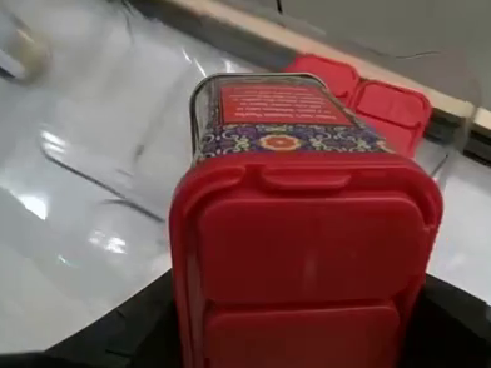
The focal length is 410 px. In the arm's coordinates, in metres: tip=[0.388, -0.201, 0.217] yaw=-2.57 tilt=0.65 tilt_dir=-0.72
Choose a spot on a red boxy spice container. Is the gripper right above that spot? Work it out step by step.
Red boxy spice container: pixel (307, 272)
Going straight down, the gripper lands at: (289, 272)
Error right in the picture ≈ 0.008 m
Error up in the picture ≈ -0.003 m
Picture right, in the arm's axes = (cos(yaw), sin(yaw)) = (cos(-2.57), sin(-2.57)) = (-0.841, -0.541)
Picture up, in the arm's axes = (-sin(yaw), cos(yaw)) = (0.541, -0.841)
Move = error right × picture right + error up × picture up = 0.008 × (-0.841, -0.541) + (-0.003) × (0.541, -0.841) = (-0.008, -0.002) m
Target = tip + move = (0.388, -0.201) + (-0.008, -0.002) = (0.380, -0.203) m
Length of the move = √((-0.008)² + (-0.002)²) = 0.008 m
Lined up (within 0.02 m)? 0.008 < 0.02, so yes
